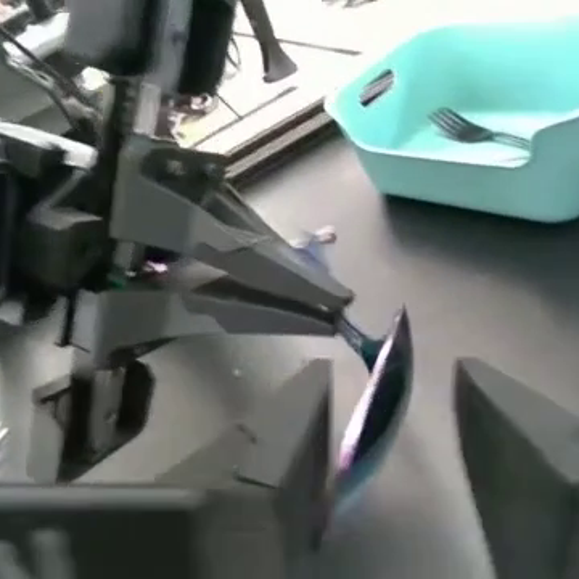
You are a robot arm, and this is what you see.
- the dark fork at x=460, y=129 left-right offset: Right 8.9cm.
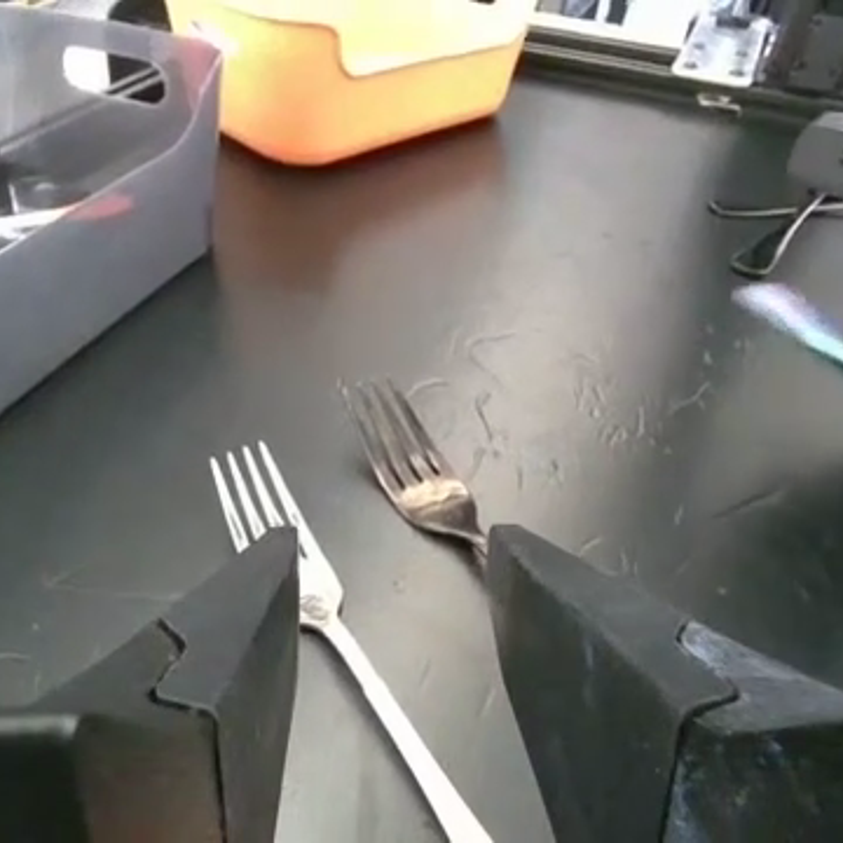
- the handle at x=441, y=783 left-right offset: Right 1.5cm.
